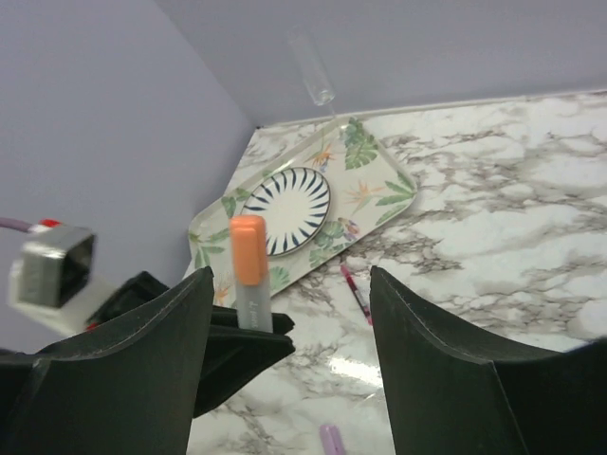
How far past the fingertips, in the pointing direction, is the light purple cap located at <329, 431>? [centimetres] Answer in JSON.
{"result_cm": 3.1}

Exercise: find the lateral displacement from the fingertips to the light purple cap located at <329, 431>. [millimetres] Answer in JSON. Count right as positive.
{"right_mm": 38}

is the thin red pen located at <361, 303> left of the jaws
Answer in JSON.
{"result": false}

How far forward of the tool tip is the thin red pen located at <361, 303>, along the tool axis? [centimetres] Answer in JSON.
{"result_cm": 19.8}

